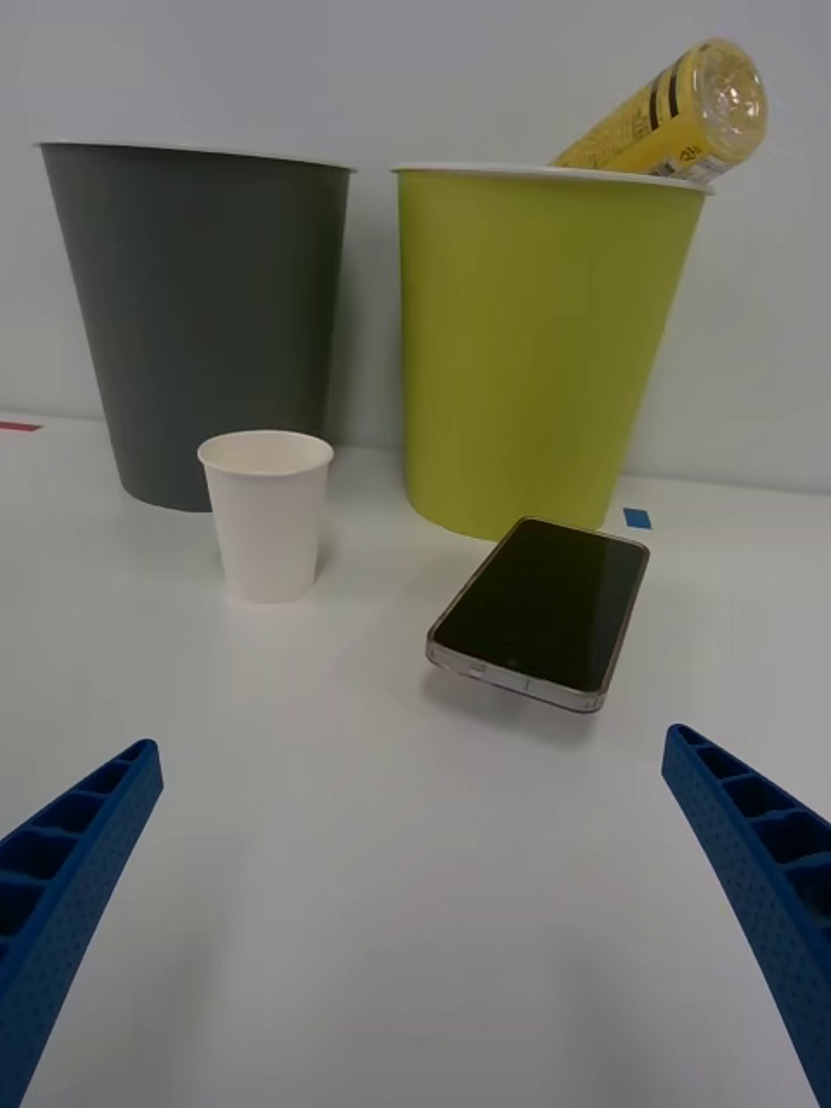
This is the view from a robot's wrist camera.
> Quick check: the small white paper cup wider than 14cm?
No.
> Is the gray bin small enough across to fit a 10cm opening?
No.
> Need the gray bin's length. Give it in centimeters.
23.0cm, roughly.
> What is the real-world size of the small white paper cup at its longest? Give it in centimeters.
Estimated 9.9cm.
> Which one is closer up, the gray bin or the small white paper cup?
Should be the small white paper cup.
